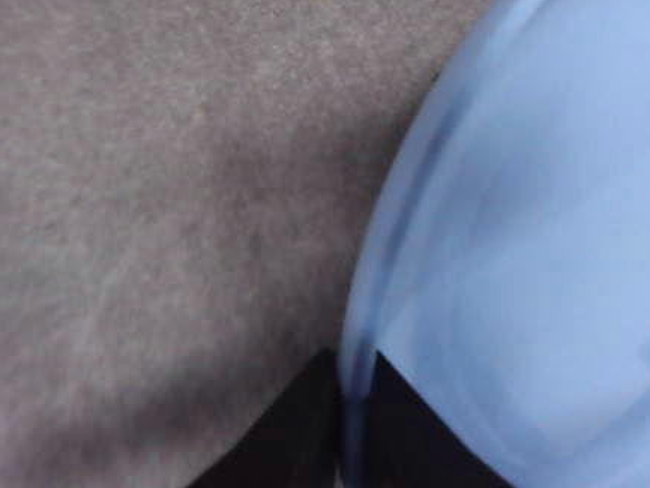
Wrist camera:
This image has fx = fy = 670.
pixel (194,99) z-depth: 6.3 in
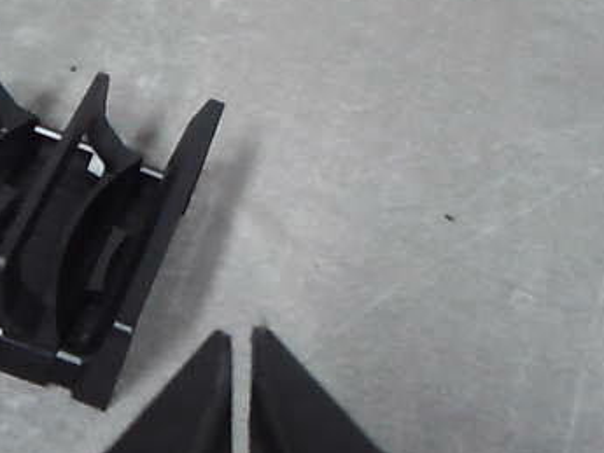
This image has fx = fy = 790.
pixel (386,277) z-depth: 16.4 in
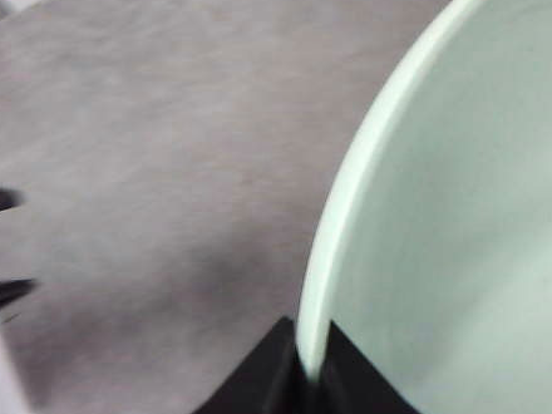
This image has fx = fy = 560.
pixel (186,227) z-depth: 20.2 in
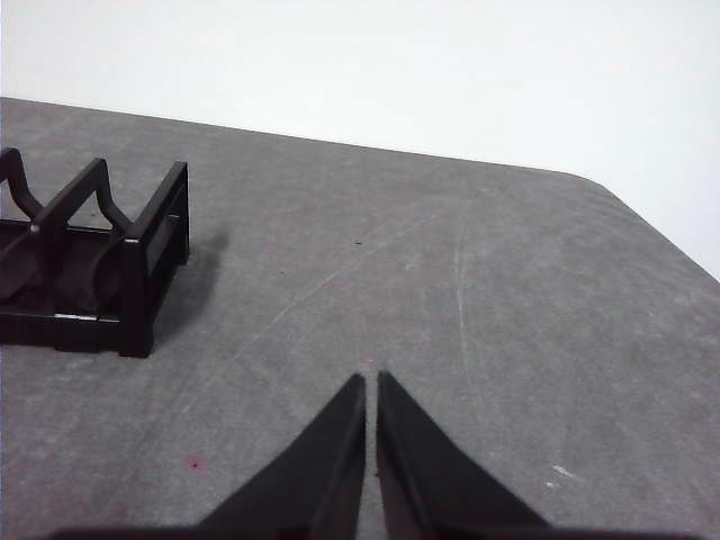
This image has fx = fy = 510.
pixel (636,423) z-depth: 12.6 in
